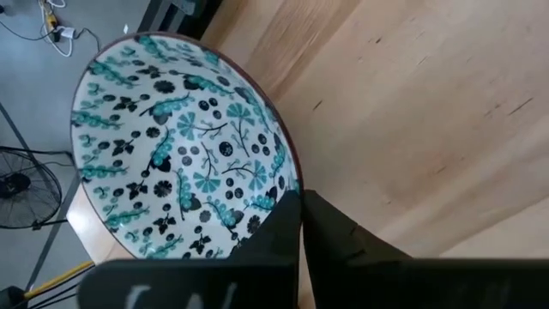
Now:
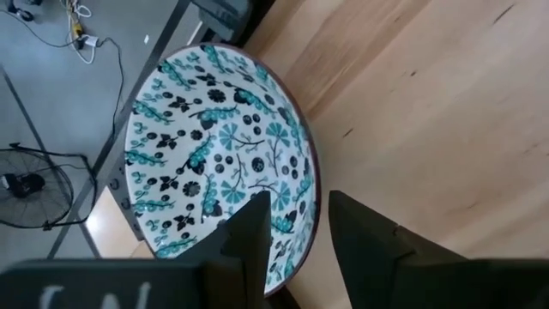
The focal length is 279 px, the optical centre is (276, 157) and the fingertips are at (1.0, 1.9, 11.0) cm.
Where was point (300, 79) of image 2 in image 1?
[268, 53]
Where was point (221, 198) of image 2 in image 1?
[197, 190]
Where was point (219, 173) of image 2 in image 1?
[187, 166]
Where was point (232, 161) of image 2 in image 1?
[199, 151]
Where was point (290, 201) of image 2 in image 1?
[267, 178]
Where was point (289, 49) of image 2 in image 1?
[256, 22]
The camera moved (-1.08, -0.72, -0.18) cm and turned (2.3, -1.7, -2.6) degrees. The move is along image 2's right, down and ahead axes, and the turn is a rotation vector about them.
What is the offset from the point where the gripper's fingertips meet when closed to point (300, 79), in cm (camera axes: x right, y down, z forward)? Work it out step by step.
Match in image 1: (268, 53)
Lens distortion: small
With the camera's turn undone = (268, 53) rotated by (-2.3, 1.7, 2.6) degrees = (281, 66)
Disparity in x = 281 - 300 = -19 px
Pixels from centre = 281 - 276 = 5 px
Depth = (focal length * move right - pixels from centre * move ahead) / disparity = (279 * (-1.08) - 5 * (-0.18)) / (-19) = (-301.32 - (-0.9)) / (-19) = -300.42 / (-19) = 15.8 cm
Right of the camera = (x - centre x) * depth / focal length = (300 - 276) * 15.8 / 279 = 1.4 cm
Down from the camera = (y - centre y) * depth / focal length = (79 - 157) * 15.8 / 279 = -4.4 cm
Offset = (right, down, depth) - fingertips = (1.4, -4.4, 15.8) - (1.0, 1.9, 11.0) = (0.4, -6.3, 4.8) cm
Is that point where the fingertips would close? no
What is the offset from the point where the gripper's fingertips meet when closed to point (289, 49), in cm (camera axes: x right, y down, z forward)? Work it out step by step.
Match in image 1: (256, 22)
Lens distortion: small
With the camera's turn undone = (256, 22) rotated by (-2.3, 1.7, 2.6) degrees = (270, 35)
Disparity in x = 270 - 289 = -19 px
Pixels from centre = 270 - 276 = -6 px
Depth = (focal length * move right - pixels from centre * move ahead) / disparity = (279 * (-1.08) - (-6) * (-0.18)) / (-19) = (-301.32 - 1.08) / (-19) = -302.4 / (-19) = 15.9 cm
Right of the camera = (x - centre x) * depth / focal length = (289 - 276) * 15.9 / 279 = 0.7 cm
Down from the camera = (y - centre y) * depth / focal length = (49 - 157) * 15.9 / 279 = -6.2 cm
Offset = (right, down, depth) - fingertips = (0.7, -6.2, 15.9) - (1.0, 1.9, 11.0) = (-0.3, -8.1, 4.9) cm
Is that point where the fingertips would close? no
